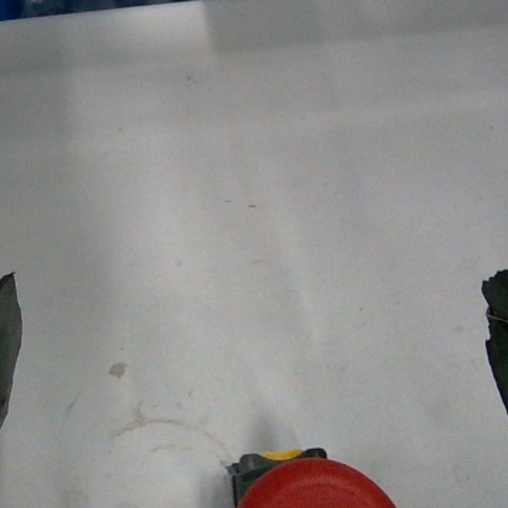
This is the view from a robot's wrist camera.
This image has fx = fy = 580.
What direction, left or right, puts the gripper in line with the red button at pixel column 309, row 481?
right

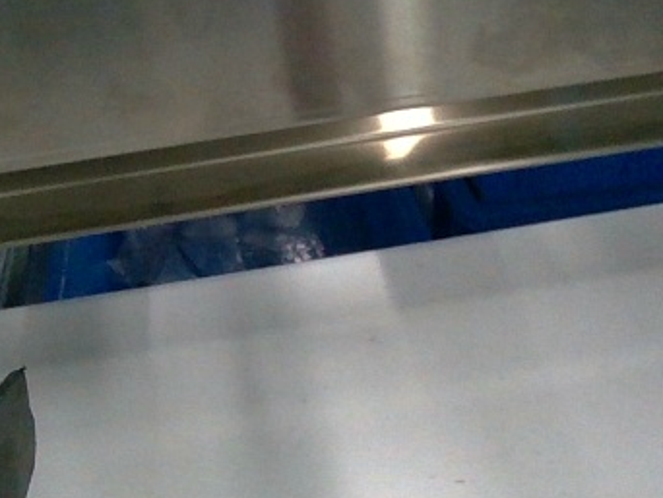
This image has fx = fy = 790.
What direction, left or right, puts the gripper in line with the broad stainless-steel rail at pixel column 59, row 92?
left

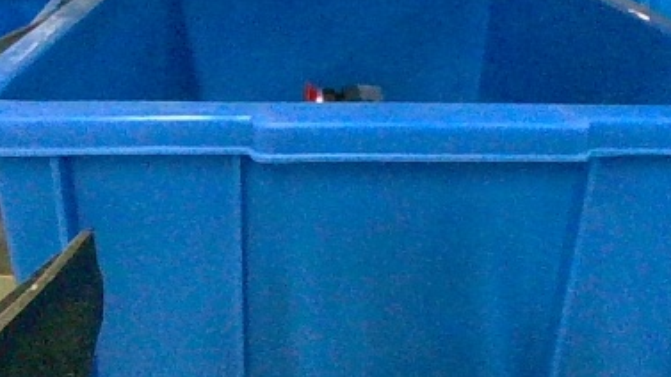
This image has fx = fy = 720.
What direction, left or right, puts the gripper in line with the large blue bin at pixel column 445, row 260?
right

